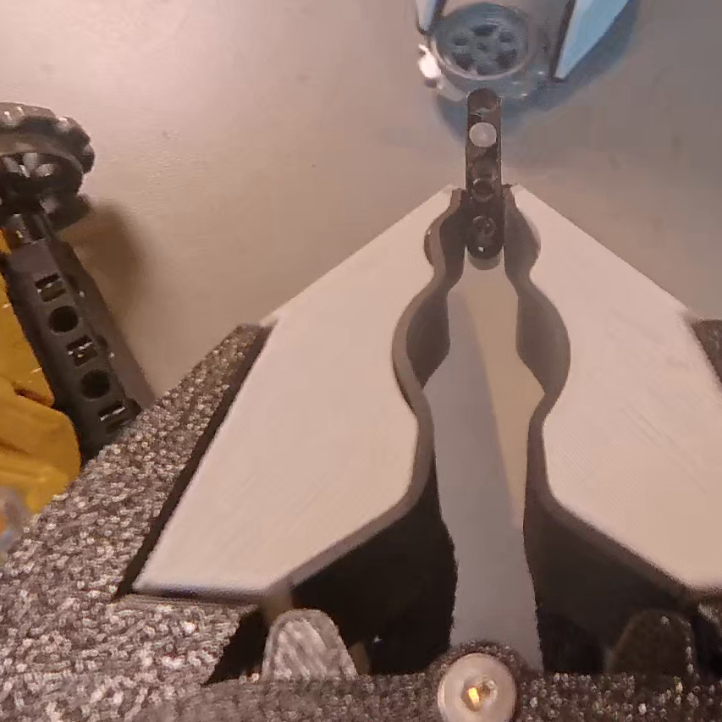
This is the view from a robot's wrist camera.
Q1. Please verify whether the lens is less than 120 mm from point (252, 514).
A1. yep

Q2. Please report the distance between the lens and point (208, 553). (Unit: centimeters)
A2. 7.4 cm, roughly.

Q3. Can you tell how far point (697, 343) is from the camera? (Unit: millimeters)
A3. The depth is 86 mm.

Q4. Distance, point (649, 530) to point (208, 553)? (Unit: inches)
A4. That's roughly 1.7 in.

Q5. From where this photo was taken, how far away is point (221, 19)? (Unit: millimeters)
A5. I'd say 212 mm.

